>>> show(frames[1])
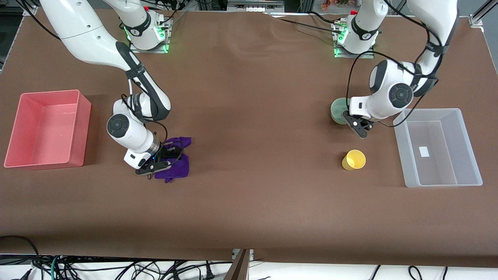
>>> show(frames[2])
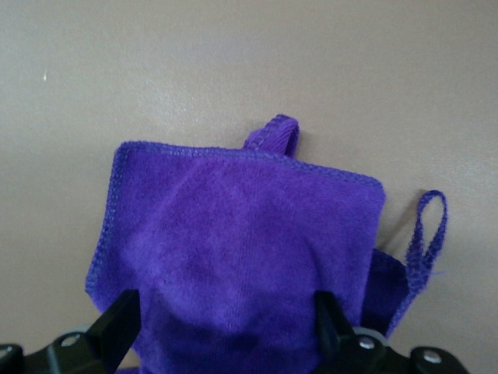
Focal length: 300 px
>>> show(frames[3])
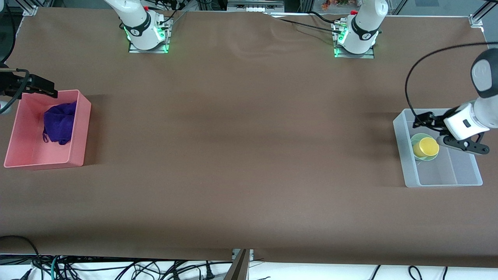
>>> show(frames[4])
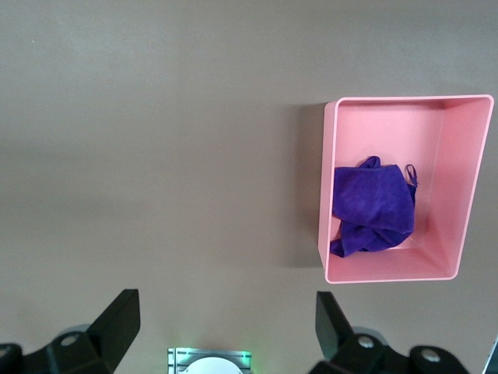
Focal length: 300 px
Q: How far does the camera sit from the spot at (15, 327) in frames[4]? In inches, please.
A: 26.8
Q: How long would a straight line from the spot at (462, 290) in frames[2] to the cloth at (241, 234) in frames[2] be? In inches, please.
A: 4.5
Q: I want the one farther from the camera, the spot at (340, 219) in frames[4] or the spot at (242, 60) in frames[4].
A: spot at (340, 219) in frames[4]
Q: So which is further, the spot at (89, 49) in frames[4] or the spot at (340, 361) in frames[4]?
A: spot at (89, 49) in frames[4]
